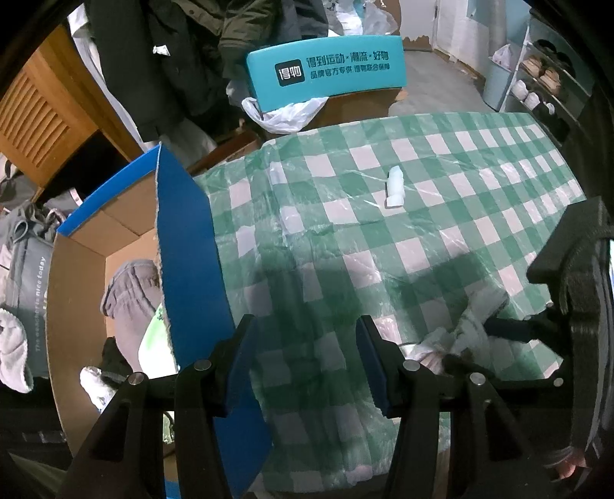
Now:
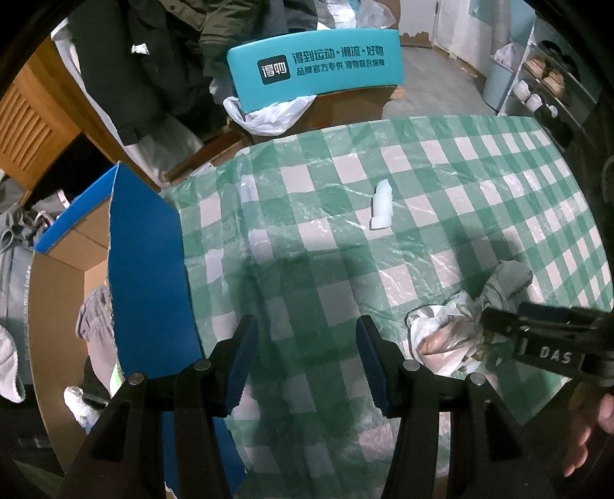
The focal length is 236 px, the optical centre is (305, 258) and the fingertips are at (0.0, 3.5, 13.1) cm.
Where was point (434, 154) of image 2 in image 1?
[438, 146]
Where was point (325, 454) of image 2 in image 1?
[355, 414]
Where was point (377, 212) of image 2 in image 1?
[391, 193]
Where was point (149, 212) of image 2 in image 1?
[186, 191]
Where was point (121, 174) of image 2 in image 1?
[163, 153]
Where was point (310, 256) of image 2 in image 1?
[335, 229]
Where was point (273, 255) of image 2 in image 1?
[303, 227]
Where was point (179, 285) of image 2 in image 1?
[211, 259]
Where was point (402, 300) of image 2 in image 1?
[417, 267]
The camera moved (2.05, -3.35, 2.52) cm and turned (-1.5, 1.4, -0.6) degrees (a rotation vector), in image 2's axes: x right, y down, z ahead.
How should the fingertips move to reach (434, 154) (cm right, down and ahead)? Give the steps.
In image 1: (438, 146)
Lens distortion: too large to triangulate
Depth ≈ 24.3 cm
Right of the camera ≈ 16.2 cm
Down from the camera ≈ -13.0 cm
Offset = (right, down, depth) - fingertips = (16.2, -13.0, 24.3) - (0.0, 3.5, 13.1) = (16.2, -16.5, 11.2) cm
If I closed now, would that point be between the fingertips? no
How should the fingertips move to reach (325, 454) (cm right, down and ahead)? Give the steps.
In image 1: (355, 414)
Lens distortion: too large to triangulate
Depth ≈ 14.7 cm
Right of the camera ≈ 1.7 cm
Down from the camera ≈ 16.5 cm
Offset = (right, down, depth) - fingertips = (1.7, 16.5, 14.7) - (0.0, 3.5, 13.1) = (1.7, 13.0, 1.6) cm
If I closed now, would that point be between the fingertips? no
